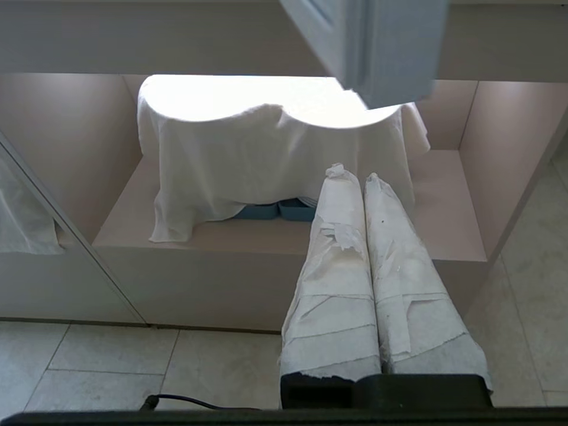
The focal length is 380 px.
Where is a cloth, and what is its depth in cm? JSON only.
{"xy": [244, 135], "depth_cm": 68.9}
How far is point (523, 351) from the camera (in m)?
1.058
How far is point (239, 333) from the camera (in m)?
1.093
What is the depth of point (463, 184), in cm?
90.2
